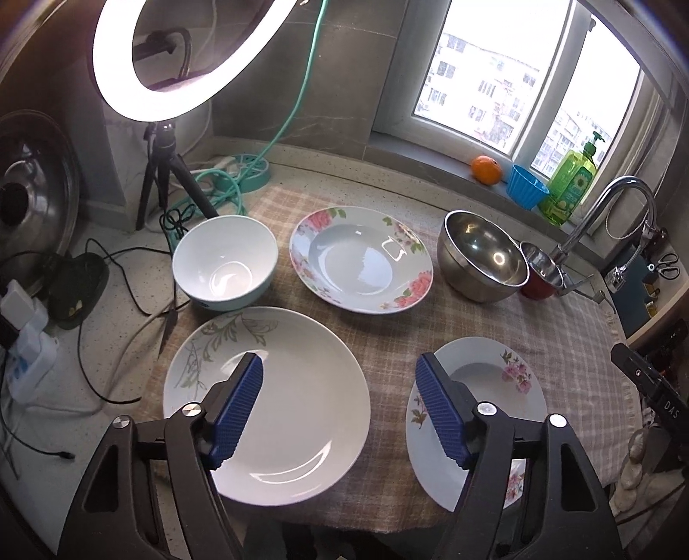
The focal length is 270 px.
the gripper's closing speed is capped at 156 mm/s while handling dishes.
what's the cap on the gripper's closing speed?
the closing speed is capped at 156 mm/s.

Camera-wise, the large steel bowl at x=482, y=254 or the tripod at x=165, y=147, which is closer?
The tripod.

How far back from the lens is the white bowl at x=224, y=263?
11.0 inches.

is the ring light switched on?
yes, it's lit

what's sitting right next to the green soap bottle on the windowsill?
a blue ribbed cup

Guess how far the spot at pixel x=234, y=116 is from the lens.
18.3 inches.

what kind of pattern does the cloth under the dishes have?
a checked plaid pattern

